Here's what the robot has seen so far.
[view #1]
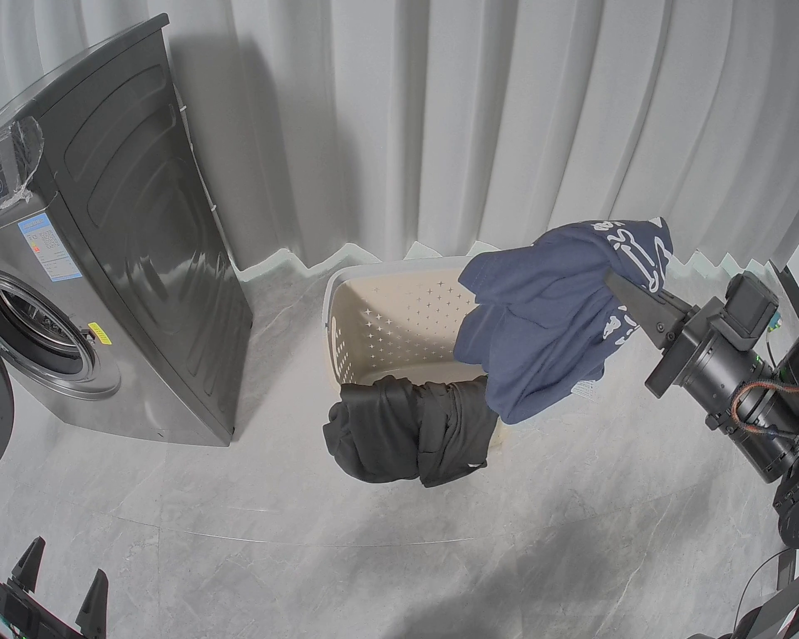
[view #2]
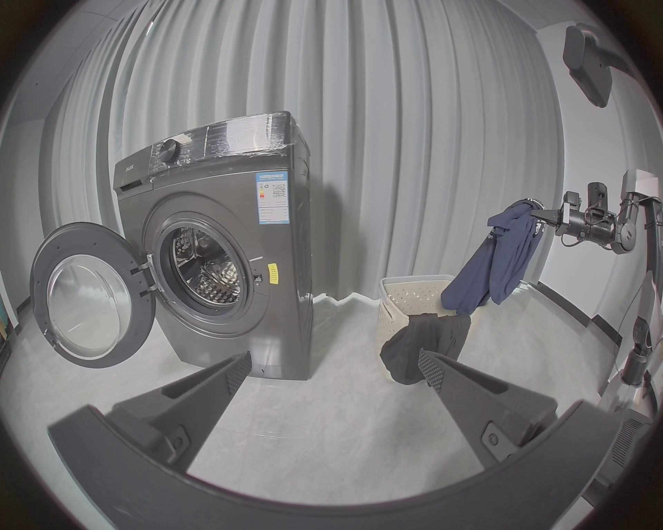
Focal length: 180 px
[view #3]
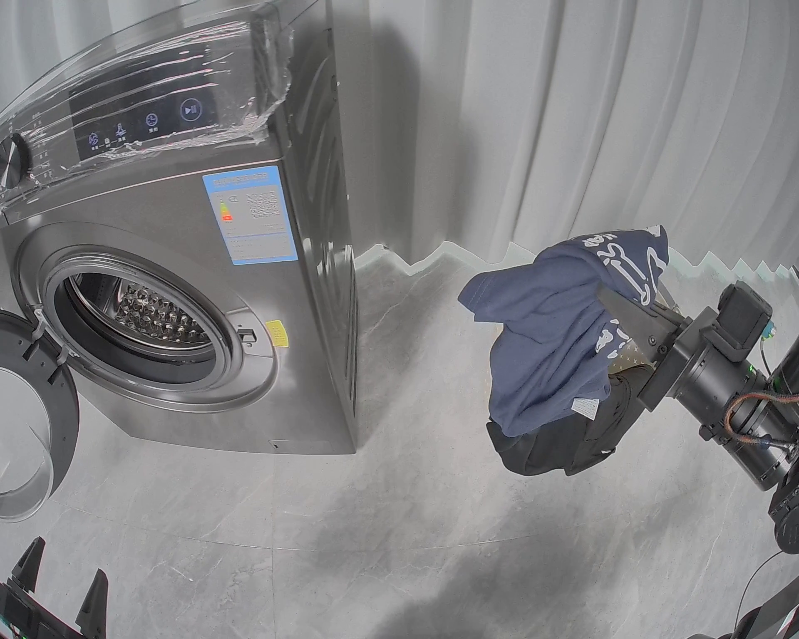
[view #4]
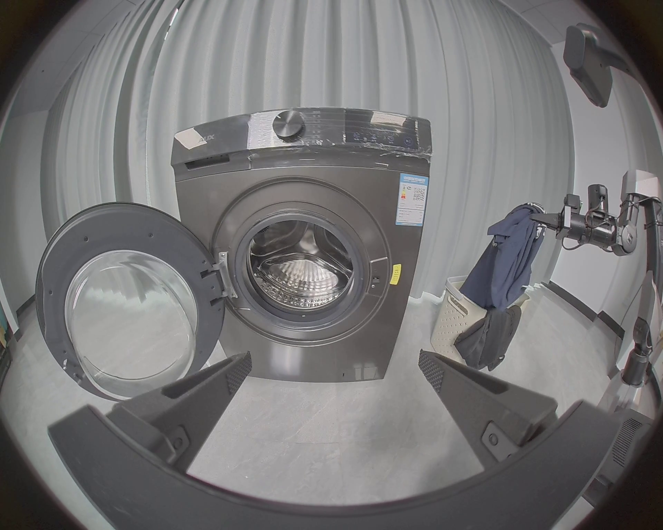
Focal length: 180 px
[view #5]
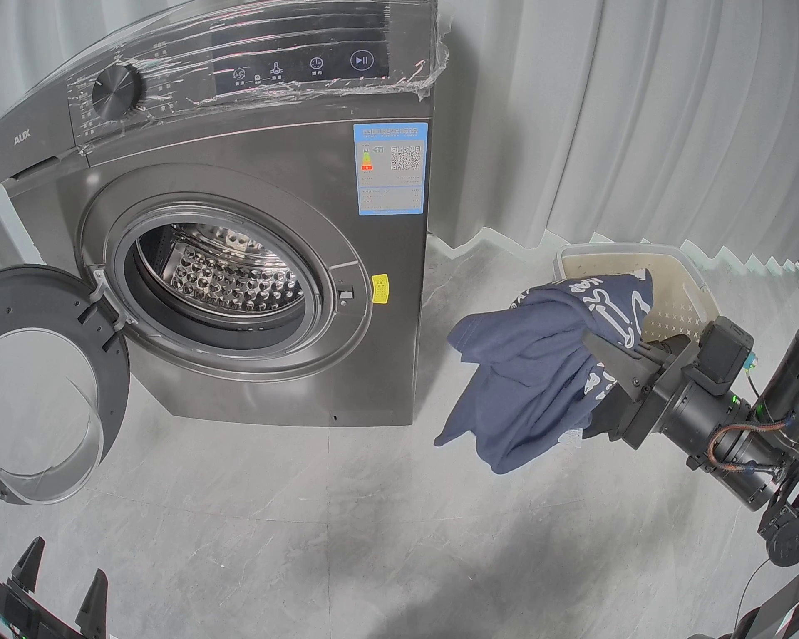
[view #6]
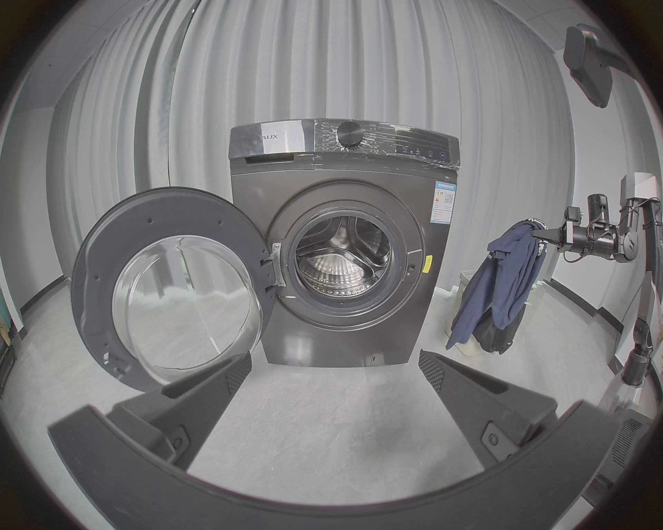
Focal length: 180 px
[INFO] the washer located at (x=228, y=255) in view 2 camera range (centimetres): 40.3
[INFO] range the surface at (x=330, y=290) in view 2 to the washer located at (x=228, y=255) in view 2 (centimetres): 78.7
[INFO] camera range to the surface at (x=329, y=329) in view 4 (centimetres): 49.8
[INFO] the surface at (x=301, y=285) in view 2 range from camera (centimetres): 49.8
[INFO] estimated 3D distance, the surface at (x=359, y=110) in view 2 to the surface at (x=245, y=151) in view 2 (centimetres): 75.8
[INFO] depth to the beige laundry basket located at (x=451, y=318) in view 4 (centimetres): 62.6
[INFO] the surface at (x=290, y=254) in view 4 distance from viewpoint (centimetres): 71.3
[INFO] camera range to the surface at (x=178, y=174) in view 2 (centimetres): 31.4
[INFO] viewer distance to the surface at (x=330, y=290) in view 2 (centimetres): 112.7
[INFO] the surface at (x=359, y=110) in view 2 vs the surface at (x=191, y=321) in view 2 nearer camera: surface at (x=191, y=321) in view 2
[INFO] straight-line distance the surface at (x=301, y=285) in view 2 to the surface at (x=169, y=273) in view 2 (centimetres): 44.4
